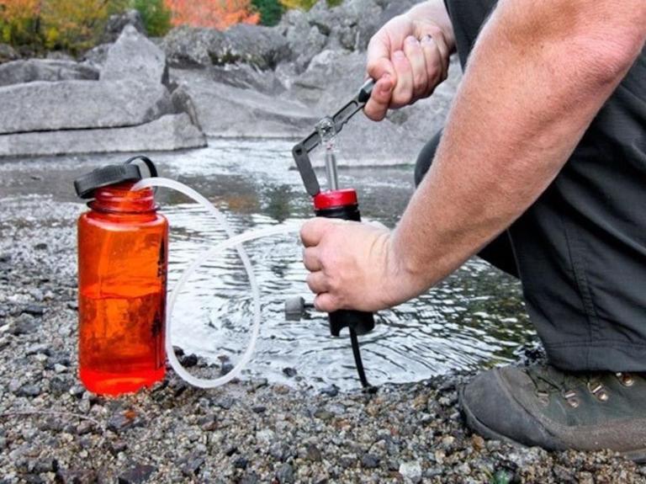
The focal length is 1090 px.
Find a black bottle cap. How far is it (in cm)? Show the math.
Location: (113, 176)
Edges: (74, 188), (153, 163)
Span in the image = √((153 − 74)² + (188 − 163)²) = 83 px
True span ≈ 7.5 cm
Depth = focal length × true span / span in the image = 1090 × 7.5 / 83 = 98.5 cm
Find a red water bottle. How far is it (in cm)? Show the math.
Location: (120, 282)
Edges: (120, 166), (122, 393)
Span in the image = √((122 − 120)² + (393 − 166)²) = 227 px
True span ≈ 21.4 cm
Depth = focal length × true span / span in the image = 1090 × 21.4 / 227 = 102.8 cm
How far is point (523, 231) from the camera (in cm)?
97.2
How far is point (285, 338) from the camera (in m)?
1.215
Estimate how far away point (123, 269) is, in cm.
102.3
